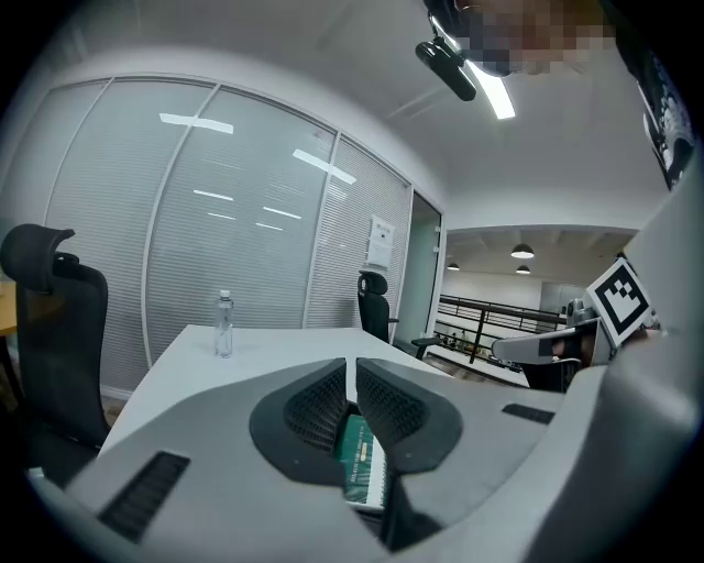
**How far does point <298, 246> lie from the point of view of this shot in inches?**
44.7

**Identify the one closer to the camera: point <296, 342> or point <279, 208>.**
point <296, 342>

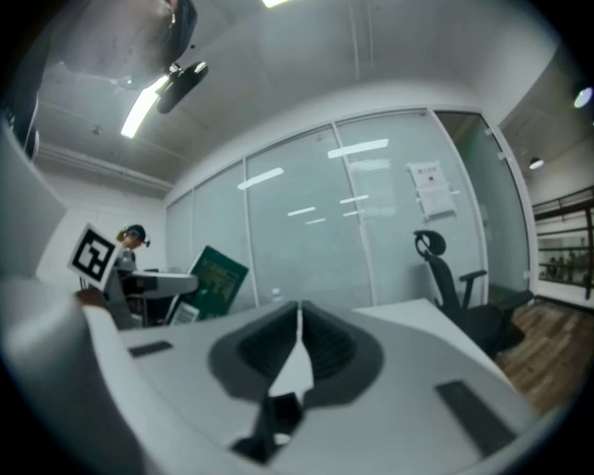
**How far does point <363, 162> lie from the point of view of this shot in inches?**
42.3

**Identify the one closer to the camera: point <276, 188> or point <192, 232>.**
point <276, 188>

